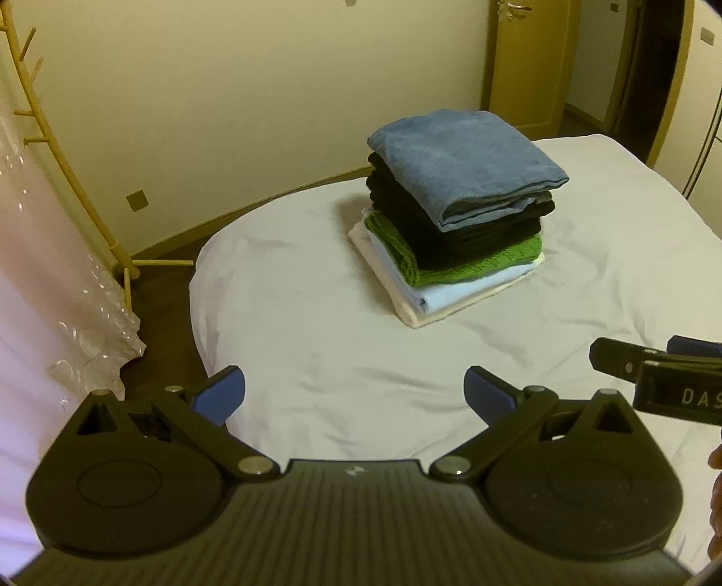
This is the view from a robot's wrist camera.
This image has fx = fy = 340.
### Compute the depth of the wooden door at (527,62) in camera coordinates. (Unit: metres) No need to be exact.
1.44 m or so.

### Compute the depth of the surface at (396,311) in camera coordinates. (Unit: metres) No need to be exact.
0.53 m or so.

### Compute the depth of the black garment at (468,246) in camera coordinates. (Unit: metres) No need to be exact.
0.42 m or so.

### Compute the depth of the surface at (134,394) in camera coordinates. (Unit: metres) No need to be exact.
0.97 m or so.

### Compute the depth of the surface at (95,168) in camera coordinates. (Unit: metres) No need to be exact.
1.01 m or so.

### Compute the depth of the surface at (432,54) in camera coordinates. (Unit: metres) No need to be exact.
1.35 m or so.

